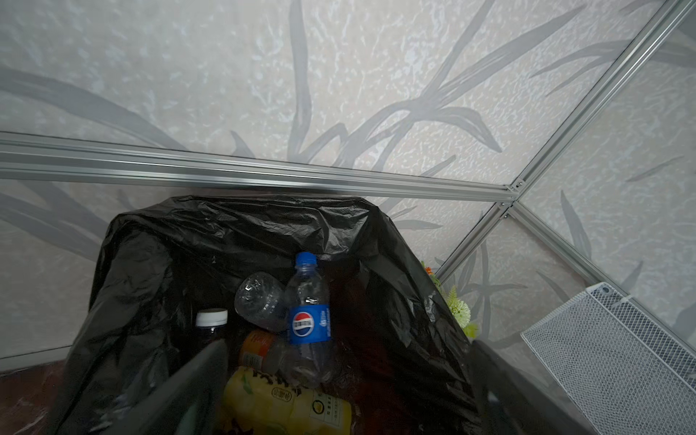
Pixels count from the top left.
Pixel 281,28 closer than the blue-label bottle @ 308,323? Yes
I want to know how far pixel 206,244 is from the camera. 10.2 inches
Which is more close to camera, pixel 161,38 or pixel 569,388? Pixel 161,38
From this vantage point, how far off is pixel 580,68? 18.0 inches
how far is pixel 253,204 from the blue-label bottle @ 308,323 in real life 6.9 inches
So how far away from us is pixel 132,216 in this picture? 8.4 inches
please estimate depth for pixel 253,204 11.0 inches
